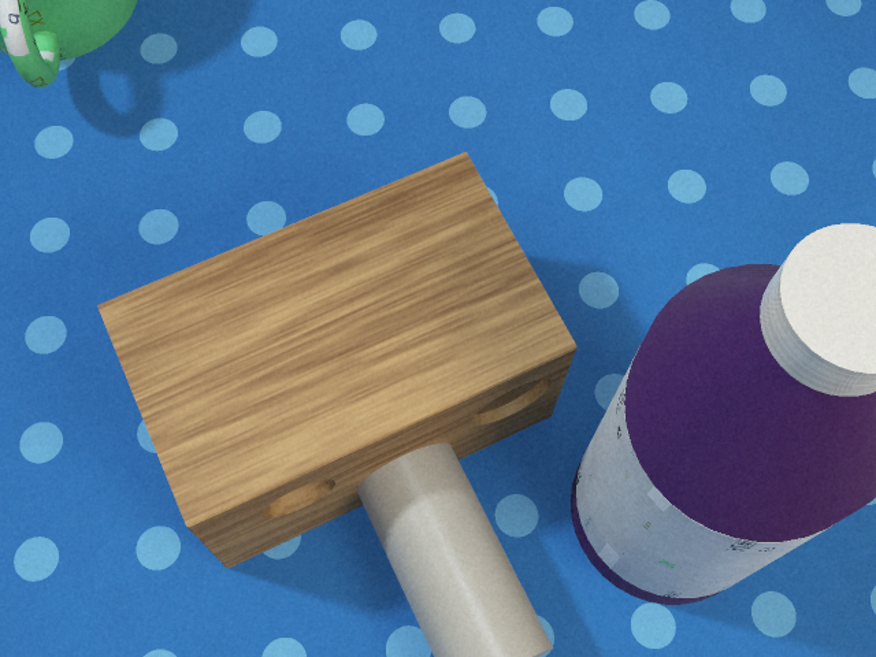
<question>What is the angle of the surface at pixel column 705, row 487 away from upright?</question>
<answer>27 deg</answer>
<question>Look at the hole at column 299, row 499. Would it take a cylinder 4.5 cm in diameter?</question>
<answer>no</answer>
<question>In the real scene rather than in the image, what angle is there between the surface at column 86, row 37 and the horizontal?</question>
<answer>86 deg</answer>
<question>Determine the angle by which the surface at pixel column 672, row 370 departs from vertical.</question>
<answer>28 deg</answer>
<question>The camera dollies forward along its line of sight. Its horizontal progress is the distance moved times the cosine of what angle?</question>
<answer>68 deg</answer>
